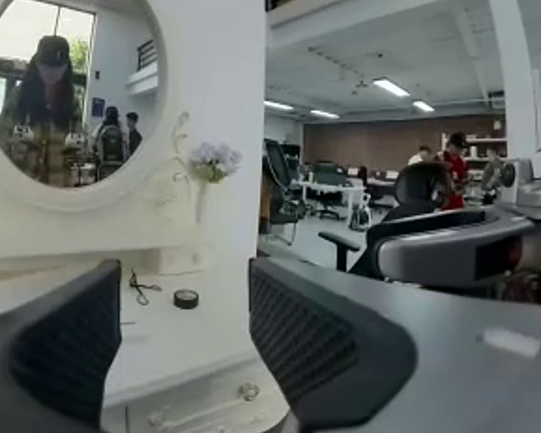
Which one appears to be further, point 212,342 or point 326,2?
point 326,2

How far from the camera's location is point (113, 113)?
604mm

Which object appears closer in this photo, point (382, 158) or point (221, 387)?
point (221, 387)

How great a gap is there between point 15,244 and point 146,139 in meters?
0.408

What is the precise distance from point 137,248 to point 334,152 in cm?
626.1

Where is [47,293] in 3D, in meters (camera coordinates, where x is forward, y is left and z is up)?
(0.066, 0.059, -0.026)

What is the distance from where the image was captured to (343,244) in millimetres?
1613

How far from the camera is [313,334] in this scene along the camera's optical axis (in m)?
0.078

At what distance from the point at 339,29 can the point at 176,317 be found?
3083 mm

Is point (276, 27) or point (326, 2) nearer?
point (326, 2)

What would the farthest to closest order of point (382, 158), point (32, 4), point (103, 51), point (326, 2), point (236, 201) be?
1. point (382, 158)
2. point (326, 2)
3. point (236, 201)
4. point (103, 51)
5. point (32, 4)

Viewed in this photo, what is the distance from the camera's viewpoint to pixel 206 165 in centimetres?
78.1

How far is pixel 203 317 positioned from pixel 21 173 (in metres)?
0.483

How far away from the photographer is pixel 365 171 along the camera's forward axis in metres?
6.315

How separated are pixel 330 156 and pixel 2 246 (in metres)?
6.505

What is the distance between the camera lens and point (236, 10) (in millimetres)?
825

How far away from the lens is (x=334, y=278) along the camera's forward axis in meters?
0.087

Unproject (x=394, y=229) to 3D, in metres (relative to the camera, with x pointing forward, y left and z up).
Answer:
(0.241, -0.100, -0.013)

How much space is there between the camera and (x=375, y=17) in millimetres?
2264

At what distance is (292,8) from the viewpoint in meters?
2.814

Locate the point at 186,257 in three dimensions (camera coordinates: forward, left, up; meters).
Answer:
(0.687, 0.198, -0.106)

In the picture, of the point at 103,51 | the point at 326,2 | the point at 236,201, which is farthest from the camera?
the point at 326,2

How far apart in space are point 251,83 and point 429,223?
2.875 ft
